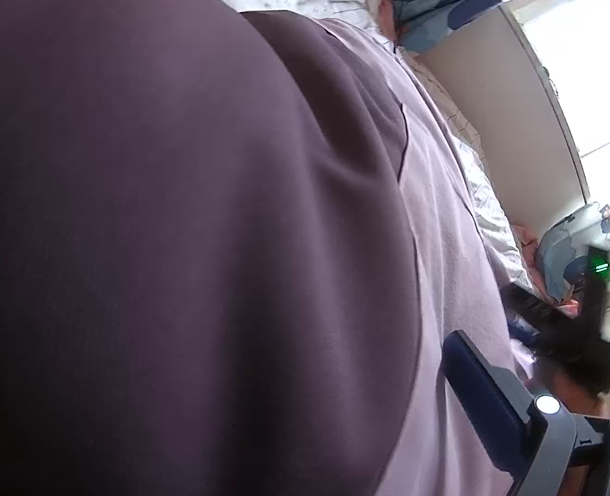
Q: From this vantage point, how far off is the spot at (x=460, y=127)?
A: about 0.899 m
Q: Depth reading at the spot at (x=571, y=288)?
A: about 1.130 m
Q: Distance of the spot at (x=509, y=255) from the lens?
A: about 0.870 m
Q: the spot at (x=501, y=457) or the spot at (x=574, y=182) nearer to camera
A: the spot at (x=501, y=457)
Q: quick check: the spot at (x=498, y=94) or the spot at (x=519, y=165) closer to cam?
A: the spot at (x=498, y=94)
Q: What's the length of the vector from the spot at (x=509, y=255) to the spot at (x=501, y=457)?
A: about 0.979 m
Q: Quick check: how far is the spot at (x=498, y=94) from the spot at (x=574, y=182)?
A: about 0.498 m
